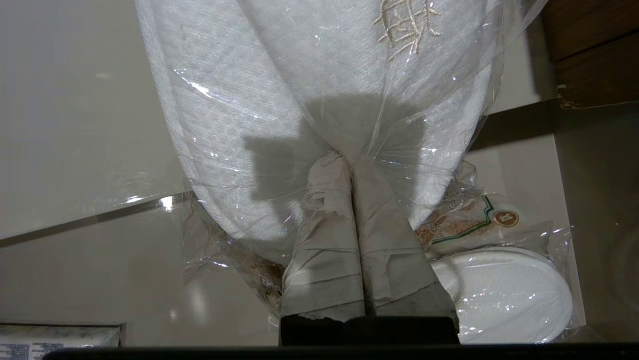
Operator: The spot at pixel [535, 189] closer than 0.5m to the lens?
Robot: yes
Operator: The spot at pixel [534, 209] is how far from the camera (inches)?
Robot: approx. 13.5in
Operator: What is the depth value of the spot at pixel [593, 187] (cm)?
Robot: approx. 28.8cm
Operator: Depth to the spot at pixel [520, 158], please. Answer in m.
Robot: approx. 0.341m
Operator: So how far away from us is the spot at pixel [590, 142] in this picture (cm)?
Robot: approx. 27.6cm
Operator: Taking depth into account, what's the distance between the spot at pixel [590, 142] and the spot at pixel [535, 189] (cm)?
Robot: approx. 7.7cm
